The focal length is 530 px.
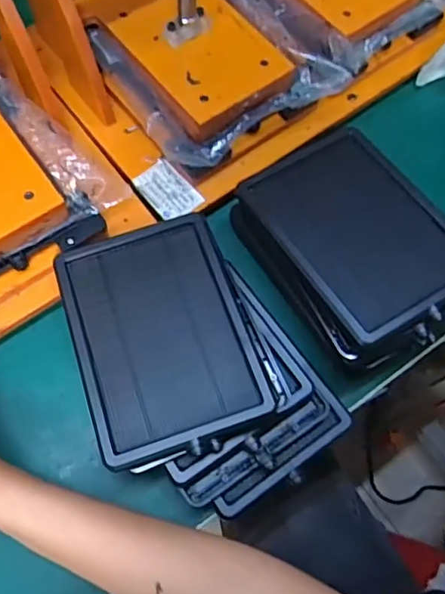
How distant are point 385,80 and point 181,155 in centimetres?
22.2

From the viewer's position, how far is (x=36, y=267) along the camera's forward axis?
1.316 ft

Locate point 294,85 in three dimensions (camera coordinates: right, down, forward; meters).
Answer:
(0.063, -0.187, 0.474)

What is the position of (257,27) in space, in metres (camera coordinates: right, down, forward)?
(0.030, -0.238, 0.473)

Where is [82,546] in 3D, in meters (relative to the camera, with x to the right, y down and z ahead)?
(-0.081, 0.143, 0.301)

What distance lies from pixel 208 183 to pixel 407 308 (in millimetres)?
192

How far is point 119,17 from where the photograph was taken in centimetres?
46.1

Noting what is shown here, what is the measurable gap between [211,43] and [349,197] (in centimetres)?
18.1

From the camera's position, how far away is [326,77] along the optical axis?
465mm

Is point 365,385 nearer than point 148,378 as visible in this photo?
No

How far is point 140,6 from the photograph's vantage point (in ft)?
1.51

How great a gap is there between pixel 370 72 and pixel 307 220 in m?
0.19

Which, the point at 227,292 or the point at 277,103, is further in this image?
the point at 277,103

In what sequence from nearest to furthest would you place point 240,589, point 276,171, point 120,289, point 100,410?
point 240,589, point 100,410, point 120,289, point 276,171

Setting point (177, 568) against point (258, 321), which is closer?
point (177, 568)

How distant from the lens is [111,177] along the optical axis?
44.5 cm

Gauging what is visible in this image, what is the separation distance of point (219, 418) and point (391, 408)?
0.91 meters

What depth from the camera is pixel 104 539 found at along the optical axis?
0.30 metres

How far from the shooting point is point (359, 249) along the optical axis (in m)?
0.39

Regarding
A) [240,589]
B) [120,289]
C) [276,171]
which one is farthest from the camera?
[276,171]

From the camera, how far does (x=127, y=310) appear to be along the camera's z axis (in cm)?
37.7

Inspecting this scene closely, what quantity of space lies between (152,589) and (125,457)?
7.6 cm

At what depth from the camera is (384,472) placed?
1098 mm
